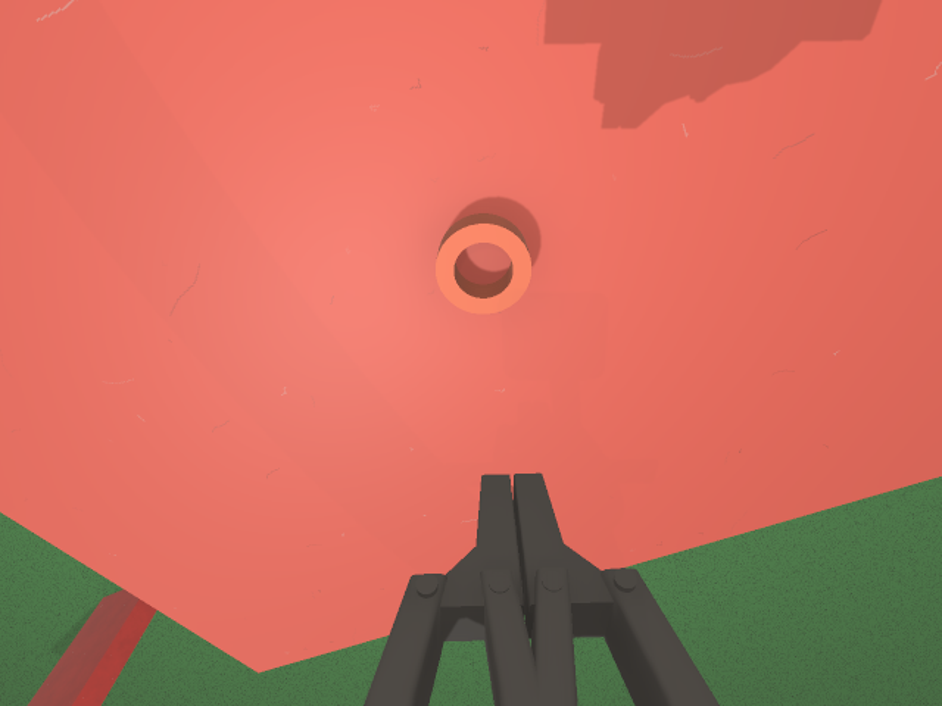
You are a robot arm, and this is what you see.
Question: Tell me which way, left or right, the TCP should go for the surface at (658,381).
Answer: Right

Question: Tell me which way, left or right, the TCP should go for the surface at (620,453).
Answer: Right

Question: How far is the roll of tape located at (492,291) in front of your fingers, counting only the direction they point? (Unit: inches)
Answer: Approx. 6.0 in

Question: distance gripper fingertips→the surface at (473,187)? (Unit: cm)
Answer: Approx. 17.2 cm

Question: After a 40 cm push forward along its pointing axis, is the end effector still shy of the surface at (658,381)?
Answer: No

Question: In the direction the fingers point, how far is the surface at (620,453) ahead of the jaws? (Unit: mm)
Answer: Approx. 159 mm

